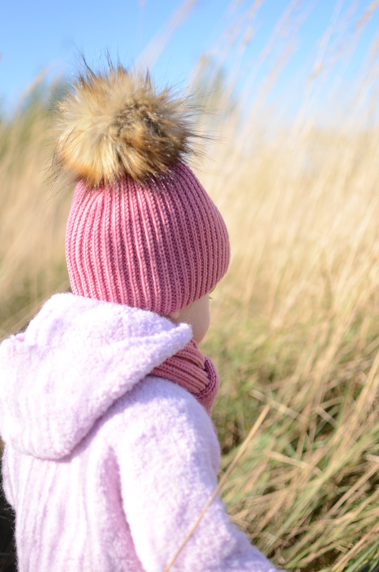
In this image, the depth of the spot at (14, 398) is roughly 77.7 centimeters.
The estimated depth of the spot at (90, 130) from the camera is 82.1 centimeters.
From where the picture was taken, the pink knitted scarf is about 81.5 centimeters away.
